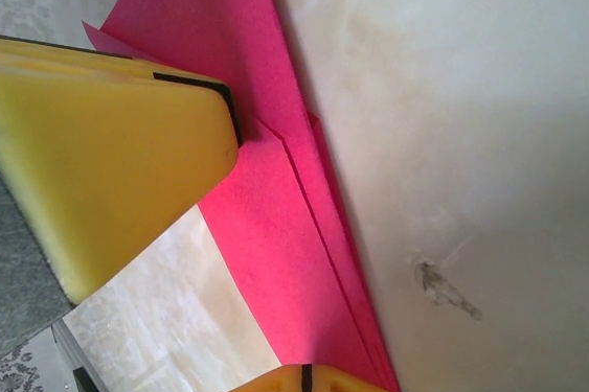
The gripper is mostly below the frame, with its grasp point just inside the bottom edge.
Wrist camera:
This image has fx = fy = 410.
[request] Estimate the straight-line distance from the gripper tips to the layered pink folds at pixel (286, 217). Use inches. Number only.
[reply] 1.5
